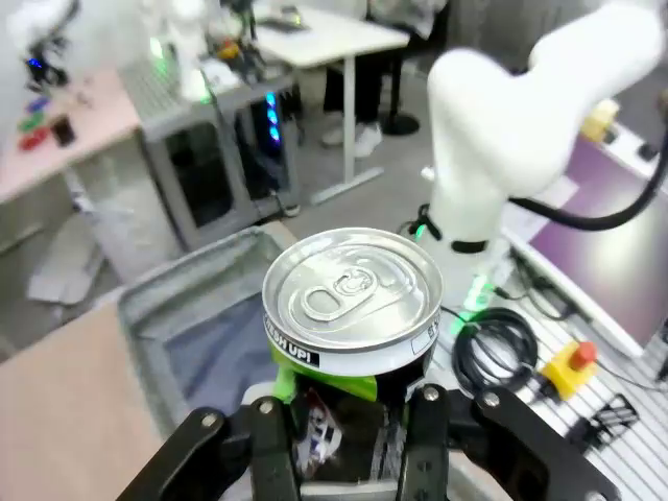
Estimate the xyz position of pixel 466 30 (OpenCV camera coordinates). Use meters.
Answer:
(0.984, -1.690, 2.364)

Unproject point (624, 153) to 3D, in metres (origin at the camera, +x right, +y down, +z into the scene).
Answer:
(0.830, -0.294, 0.827)

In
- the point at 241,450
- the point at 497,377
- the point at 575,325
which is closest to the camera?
the point at 241,450

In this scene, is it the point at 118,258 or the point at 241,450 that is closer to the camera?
the point at 241,450

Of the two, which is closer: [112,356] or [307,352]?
[307,352]

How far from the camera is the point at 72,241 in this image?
1746 mm

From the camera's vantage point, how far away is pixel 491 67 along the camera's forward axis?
0.40 m

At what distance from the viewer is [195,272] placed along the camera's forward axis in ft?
1.48

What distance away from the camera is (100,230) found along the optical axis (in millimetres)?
1404

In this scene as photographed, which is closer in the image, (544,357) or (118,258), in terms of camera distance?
(544,357)

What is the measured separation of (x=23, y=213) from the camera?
199.3cm

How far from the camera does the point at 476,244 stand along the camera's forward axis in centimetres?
52.3

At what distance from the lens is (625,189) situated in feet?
2.16

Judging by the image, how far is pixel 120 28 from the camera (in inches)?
79.46

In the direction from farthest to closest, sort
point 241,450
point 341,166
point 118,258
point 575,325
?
1. point 341,166
2. point 118,258
3. point 575,325
4. point 241,450

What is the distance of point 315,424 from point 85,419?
1.402 feet

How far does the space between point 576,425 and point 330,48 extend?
5.232 feet

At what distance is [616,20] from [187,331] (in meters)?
0.65

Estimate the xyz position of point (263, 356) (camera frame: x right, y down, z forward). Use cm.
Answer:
(-8.5, 12.0, 43.8)

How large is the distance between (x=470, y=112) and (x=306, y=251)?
35.6 cm

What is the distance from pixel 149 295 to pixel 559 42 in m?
0.57

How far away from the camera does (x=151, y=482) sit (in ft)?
0.24

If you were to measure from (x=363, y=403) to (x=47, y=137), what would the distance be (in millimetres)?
1635
